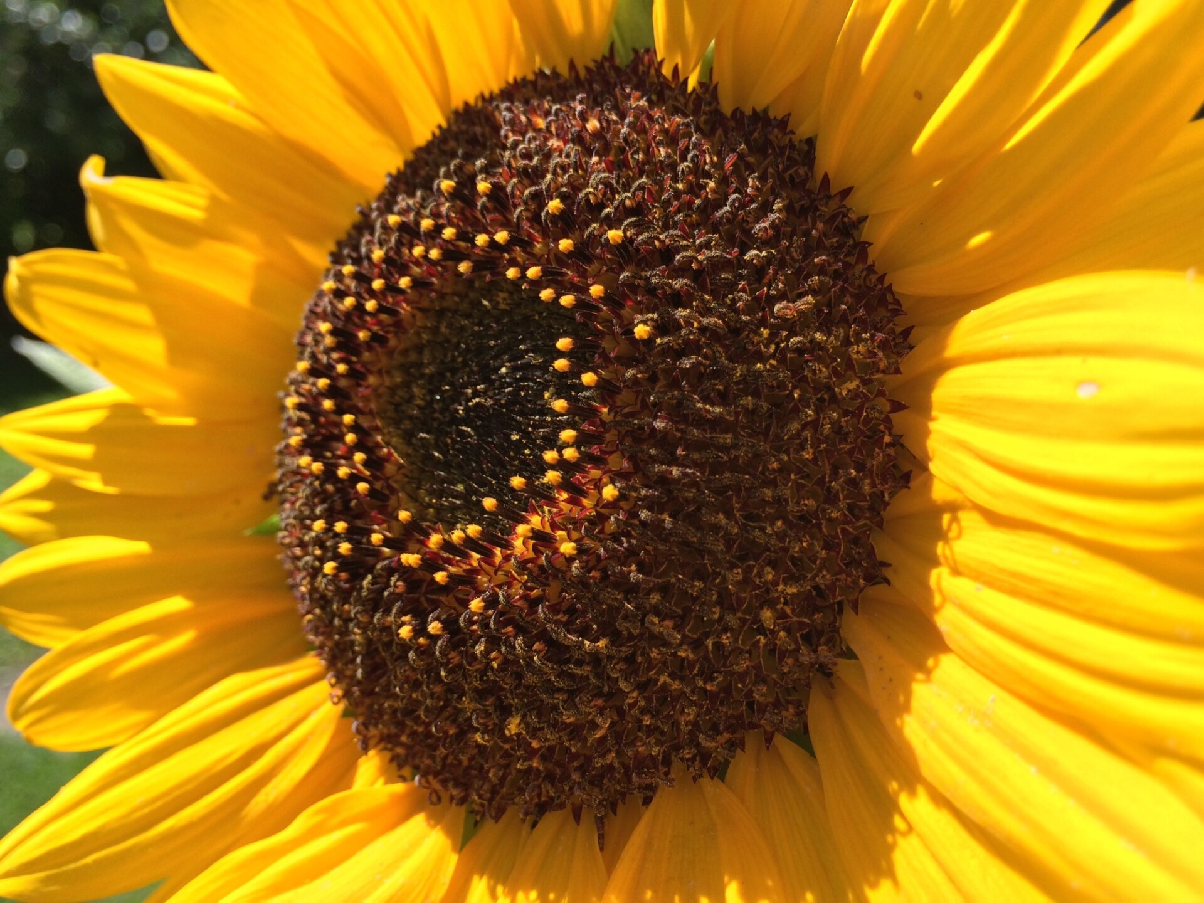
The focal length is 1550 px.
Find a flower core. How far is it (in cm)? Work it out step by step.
Pixel: (591, 441)
Opposite edges: (495, 814), (670, 79)
Span in pixels = √((670 − 495)² + (814 − 79)²) = 756 px
Actual span ≈ 11.8 cm
Distance from the camera = focal length × actual span ÷ span in pixels = 1550 × 11.8 ÷ 756 = 24.2 cm
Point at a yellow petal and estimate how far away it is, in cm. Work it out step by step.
Pixel: (148, 667)
Opposite edges: (9, 718), (295, 609)
Span in pixels = √((295 − 9)² + (718 − 609)²) = 306 px
Actual span ≈ 5.6 cm
Distance from the camera = focal length × actual span ÷ span in pixels = 1550 × 5.6 ÷ 306 = 28.4 cm
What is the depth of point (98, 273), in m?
0.291
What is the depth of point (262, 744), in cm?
27.7
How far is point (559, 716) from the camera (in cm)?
24.0
